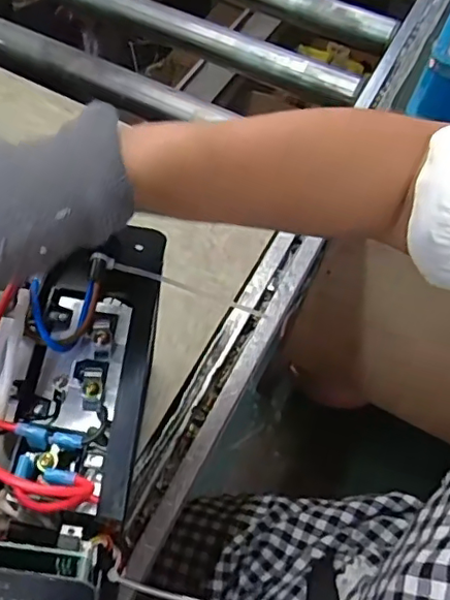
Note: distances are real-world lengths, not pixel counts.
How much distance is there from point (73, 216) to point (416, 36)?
707 mm

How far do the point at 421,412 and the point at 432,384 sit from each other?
7.8 centimetres

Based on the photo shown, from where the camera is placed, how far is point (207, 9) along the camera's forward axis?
1.21 m

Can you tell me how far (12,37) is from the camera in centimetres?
70.5

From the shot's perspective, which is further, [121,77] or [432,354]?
[432,354]

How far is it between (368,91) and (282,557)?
53.8cm

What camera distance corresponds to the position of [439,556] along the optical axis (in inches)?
12.45

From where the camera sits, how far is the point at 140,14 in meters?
0.78

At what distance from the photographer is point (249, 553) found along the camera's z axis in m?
0.56

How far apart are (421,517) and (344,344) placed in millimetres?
605

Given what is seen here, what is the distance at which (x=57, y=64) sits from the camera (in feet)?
2.29

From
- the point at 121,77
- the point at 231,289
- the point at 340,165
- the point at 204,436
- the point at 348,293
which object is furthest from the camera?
the point at 348,293

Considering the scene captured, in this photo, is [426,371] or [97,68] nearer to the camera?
[97,68]

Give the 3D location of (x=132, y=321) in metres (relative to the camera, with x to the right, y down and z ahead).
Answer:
(-0.059, 0.012, 0.360)

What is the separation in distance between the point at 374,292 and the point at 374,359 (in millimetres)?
140

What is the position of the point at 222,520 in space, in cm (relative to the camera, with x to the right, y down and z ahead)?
(-0.7, 21.8, 60.9)

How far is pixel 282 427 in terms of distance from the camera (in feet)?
4.10

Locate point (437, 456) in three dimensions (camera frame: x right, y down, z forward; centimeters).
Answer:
(38.8, 28.7, 119.2)

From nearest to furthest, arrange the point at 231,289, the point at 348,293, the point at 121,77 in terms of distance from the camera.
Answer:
the point at 231,289
the point at 121,77
the point at 348,293

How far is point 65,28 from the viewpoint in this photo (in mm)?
1353

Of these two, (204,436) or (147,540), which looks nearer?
(147,540)

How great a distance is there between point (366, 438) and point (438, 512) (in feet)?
2.95

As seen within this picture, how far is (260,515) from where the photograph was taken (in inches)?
23.72
